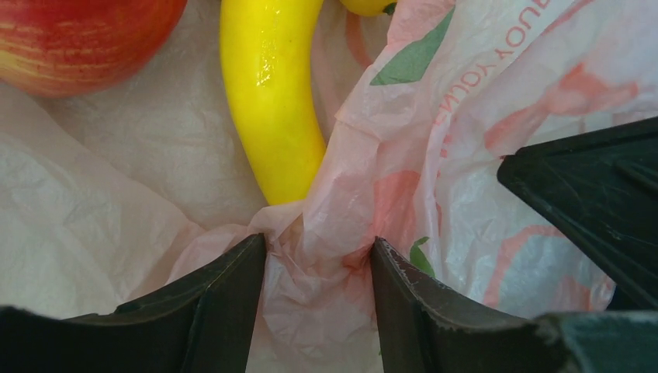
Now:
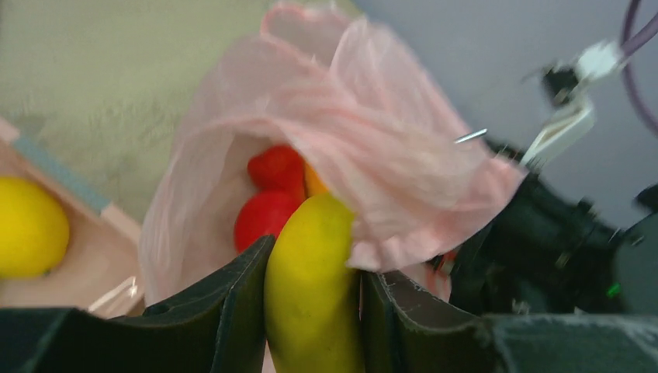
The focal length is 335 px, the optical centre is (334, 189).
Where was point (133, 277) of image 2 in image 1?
out of view
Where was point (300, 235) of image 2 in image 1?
moved
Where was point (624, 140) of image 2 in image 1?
out of view
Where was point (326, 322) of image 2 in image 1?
moved
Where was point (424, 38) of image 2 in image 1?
out of view
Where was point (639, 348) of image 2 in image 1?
on the gripper
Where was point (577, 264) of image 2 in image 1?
out of view
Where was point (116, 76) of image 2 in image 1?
out of view
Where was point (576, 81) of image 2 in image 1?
out of view
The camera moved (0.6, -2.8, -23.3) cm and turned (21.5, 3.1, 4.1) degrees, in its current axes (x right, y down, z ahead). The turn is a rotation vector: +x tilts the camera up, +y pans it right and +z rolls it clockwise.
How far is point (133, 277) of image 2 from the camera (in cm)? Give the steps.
Match in image 1: out of view, so can't triangulate
Depth by eye ≈ 30.8 cm
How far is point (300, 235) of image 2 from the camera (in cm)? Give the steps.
Match in image 1: it moved, so can't triangulate
Depth by eye ≈ 11.2 cm
